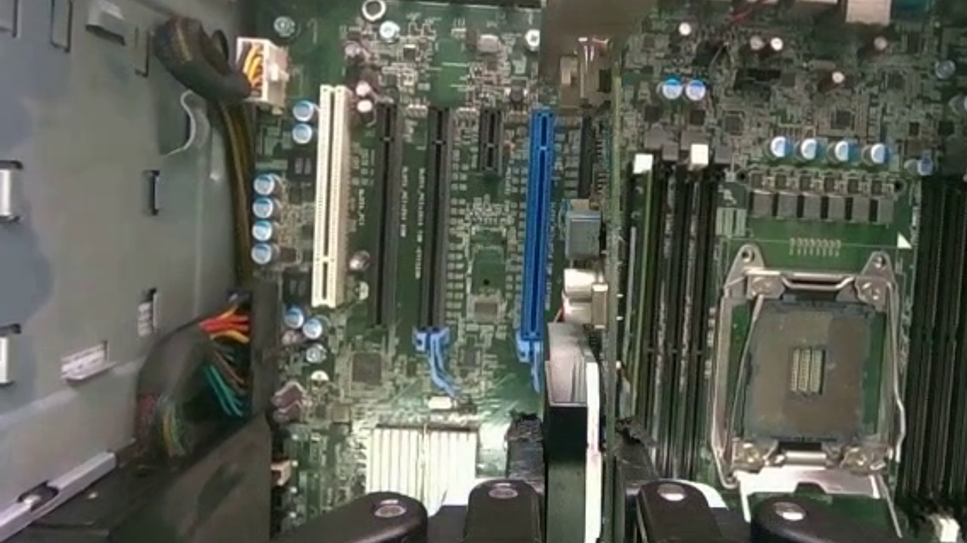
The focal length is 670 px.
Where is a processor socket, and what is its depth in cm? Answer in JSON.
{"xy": [809, 361], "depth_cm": 27.9}
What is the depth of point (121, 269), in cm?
19.9
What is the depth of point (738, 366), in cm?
27.8
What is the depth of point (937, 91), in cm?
27.7
